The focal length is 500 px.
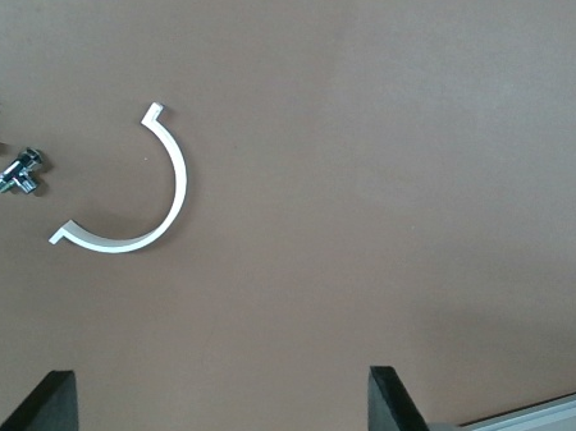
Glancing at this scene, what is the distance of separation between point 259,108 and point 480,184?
0.259 meters

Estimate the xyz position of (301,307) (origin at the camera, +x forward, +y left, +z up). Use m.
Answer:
(0.583, -0.015, -0.106)

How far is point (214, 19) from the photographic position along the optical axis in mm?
508

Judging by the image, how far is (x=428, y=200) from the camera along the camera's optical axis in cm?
56.2

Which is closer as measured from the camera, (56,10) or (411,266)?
(56,10)

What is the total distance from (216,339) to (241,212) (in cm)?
15.6

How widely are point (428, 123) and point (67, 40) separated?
398mm

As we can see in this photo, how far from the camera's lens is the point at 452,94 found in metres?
0.538

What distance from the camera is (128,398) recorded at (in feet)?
1.965

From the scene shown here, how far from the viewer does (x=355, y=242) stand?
569 millimetres

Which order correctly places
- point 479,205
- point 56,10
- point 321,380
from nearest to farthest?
point 56,10 < point 479,205 < point 321,380

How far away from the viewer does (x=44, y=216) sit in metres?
0.544

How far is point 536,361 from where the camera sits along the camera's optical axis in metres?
0.611

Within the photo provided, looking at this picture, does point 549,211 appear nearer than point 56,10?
No

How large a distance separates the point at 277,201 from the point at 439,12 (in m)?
0.263

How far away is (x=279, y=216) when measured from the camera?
0.558 m

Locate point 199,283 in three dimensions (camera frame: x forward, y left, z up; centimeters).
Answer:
(57.1, 10.3, -7.8)

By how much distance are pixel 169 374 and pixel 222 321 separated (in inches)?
3.67

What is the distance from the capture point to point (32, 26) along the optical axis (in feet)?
1.636

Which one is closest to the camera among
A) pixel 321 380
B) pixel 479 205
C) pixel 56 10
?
pixel 56 10

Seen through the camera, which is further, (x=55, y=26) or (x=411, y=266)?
(x=411, y=266)

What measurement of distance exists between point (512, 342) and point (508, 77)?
305 mm

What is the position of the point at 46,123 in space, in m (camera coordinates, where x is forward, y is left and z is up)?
(0.522, 0.264, 0.101)
